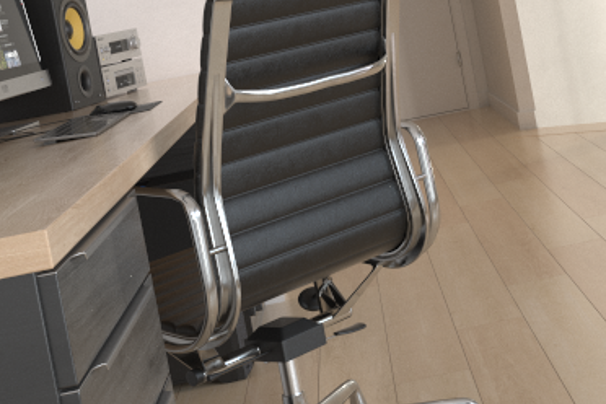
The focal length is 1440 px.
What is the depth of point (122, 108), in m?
3.231
